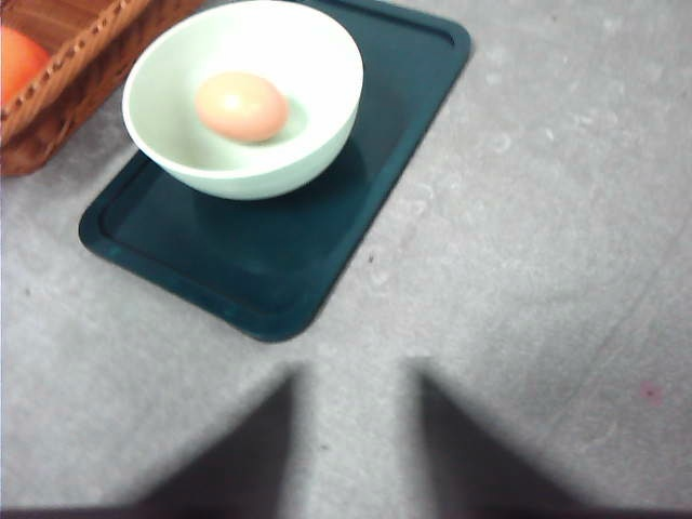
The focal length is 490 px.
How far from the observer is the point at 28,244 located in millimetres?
306

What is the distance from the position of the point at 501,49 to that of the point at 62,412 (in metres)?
0.361

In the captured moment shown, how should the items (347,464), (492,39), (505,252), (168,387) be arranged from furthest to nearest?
1. (492,39)
2. (505,252)
3. (168,387)
4. (347,464)

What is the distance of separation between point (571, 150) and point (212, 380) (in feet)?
0.840

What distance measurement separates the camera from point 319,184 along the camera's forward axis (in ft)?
1.015

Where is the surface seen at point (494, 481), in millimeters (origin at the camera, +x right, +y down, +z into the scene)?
(20, 33, 72)

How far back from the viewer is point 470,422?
3.53 inches

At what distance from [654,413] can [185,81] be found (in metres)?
0.315

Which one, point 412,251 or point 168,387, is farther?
point 412,251

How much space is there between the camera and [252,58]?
0.314 metres

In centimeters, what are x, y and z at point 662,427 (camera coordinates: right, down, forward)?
(14.8, 8.2, 23.7)

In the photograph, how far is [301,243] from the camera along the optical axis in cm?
29.1

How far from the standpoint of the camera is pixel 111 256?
29.1cm

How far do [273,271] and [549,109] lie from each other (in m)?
0.212

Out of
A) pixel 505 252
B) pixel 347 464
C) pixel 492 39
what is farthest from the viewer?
pixel 492 39

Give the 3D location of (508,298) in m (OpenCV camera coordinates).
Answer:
(0.085, 0.022, 0.271)

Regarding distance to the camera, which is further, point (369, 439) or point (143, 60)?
point (143, 60)

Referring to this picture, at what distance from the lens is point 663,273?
27.1cm

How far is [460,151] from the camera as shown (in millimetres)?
317

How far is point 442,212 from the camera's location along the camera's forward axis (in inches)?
11.74

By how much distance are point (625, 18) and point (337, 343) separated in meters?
0.319

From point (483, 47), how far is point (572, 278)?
0.187m

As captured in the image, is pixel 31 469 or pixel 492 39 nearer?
pixel 31 469
